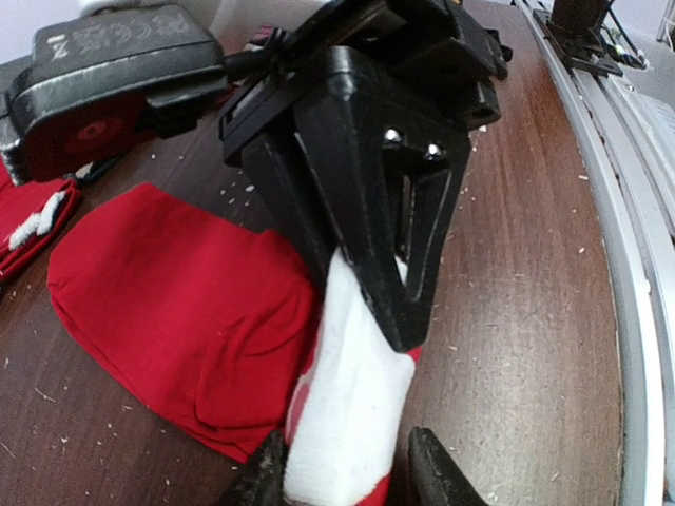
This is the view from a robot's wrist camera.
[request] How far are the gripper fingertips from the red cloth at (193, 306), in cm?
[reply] From the fingertips, the distance to the red cloth at (193, 306) comes to 8.1 cm.
